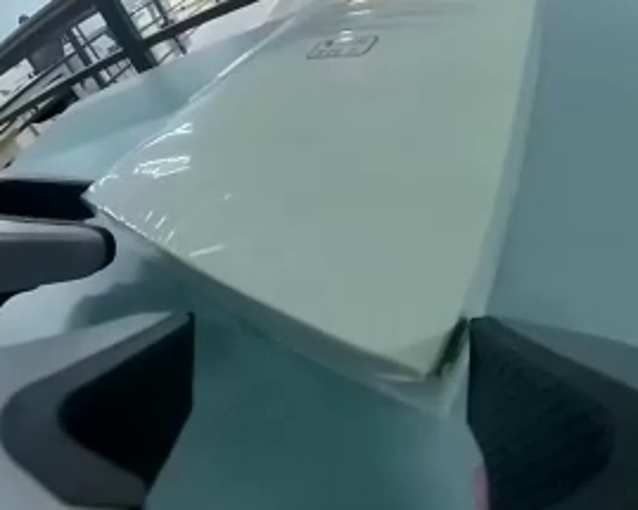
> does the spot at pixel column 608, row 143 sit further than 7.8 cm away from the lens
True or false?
True.
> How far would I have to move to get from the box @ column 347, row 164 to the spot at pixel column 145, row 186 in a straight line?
Straight line: 9.3 cm.
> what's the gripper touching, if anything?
its right finger seems to be touching the corner of a pale, flat, shiny-wrapped item.
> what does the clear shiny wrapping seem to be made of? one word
plastic
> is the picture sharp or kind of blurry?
kind of blurry
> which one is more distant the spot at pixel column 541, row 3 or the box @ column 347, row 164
The spot at pixel column 541, row 3 sits farther back.
